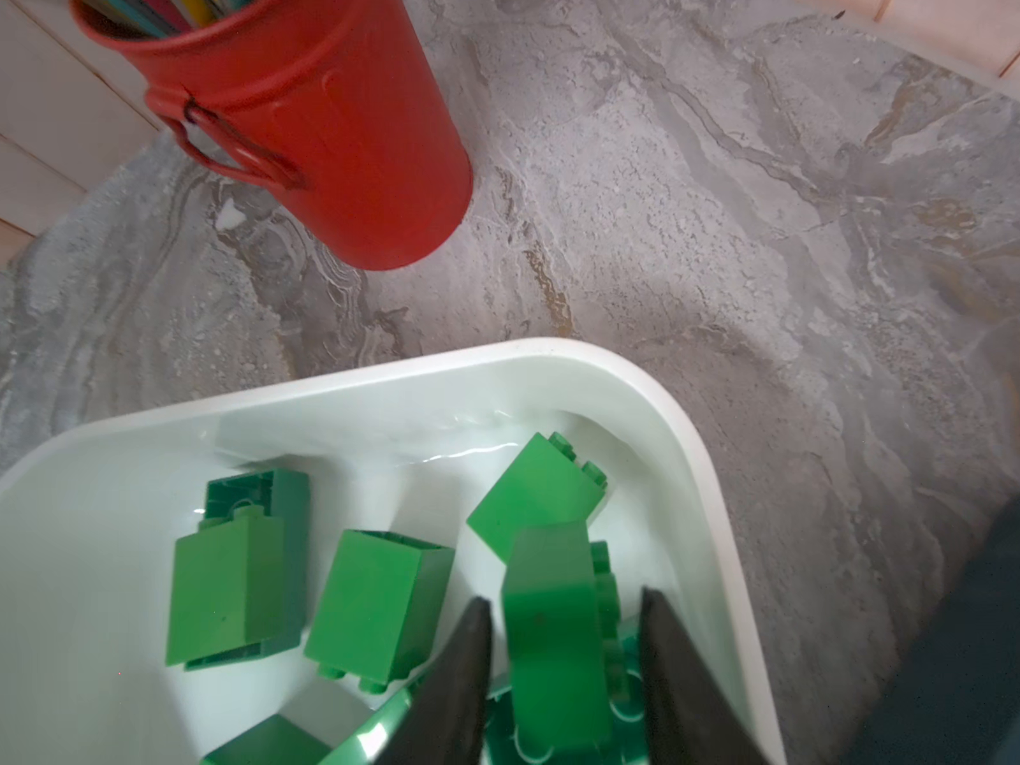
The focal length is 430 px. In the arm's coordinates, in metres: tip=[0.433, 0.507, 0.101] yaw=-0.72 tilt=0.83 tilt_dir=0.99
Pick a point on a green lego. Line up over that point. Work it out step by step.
Green lego: at (551, 616)
Going straight down, the gripper lands at: (554, 619)
Offset right in the picture ≈ 0.002 m
Offset up in the picture ≈ 0.003 m
Picture right, in the arm's axes = (cos(yaw), sin(yaw)) = (cos(-0.72), sin(-0.72)) = (0.752, -0.659)
Picture up, in the arm's axes = (-sin(yaw), cos(yaw)) = (0.659, 0.752)
Move = offset right * picture right + offset up * picture up = 0.002 * (0.752, -0.659) + 0.003 * (0.659, 0.752) = (0.003, 0.001) m
New position = tip + move = (0.433, 0.507) + (0.003, 0.001) = (0.436, 0.508) m
Distance to move = sqrt(0.003^2 + 0.001^2) = 0.003 m
Already lined up (within 0.02 m)? 0.003 < 0.02, so yes
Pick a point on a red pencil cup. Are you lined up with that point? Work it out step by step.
Red pencil cup: at (320, 132)
Going straight down, the gripper lands at: (554, 619)
Offset right in the picture ≈ -0.084 m
Offset up in the picture ≈ 0.144 m
Picture right, in the arm's axes = (cos(yaw), sin(yaw)) = (cos(-0.72), sin(-0.72)) = (0.752, -0.659)
Picture up, in the arm's axes = (-sin(yaw), cos(yaw)) = (0.659, 0.752)
Move = offset right * picture right + offset up * picture up = -0.084 * (0.752, -0.659) + 0.144 * (0.659, 0.752) = (0.032, 0.164) m
New position = tip + move = (0.433, 0.507) + (0.032, 0.164) = (0.465, 0.671) m
Distance to move = sqrt(0.032^2 + 0.164^2) = 0.167 m
Lined up (within 0.02 m)? 0.167 >= 0.02, so no
